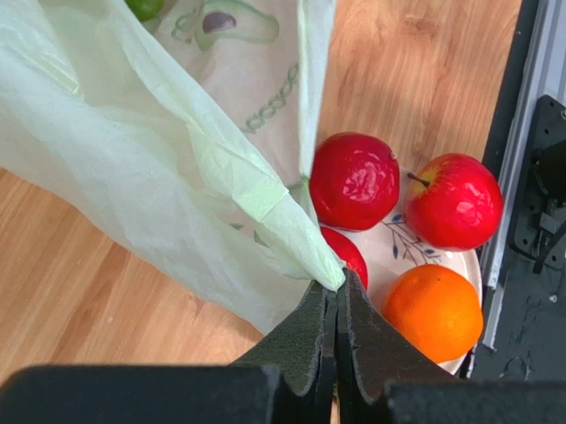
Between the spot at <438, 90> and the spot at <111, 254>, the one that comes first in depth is the spot at <111, 254>.
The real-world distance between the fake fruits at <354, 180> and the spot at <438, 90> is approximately 211 mm.
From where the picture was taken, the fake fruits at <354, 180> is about 333 mm away.
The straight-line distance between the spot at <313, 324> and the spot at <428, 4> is 502 mm.
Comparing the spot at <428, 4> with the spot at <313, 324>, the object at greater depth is the spot at <428, 4>.
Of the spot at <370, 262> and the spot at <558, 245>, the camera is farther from the spot at <558, 245>.
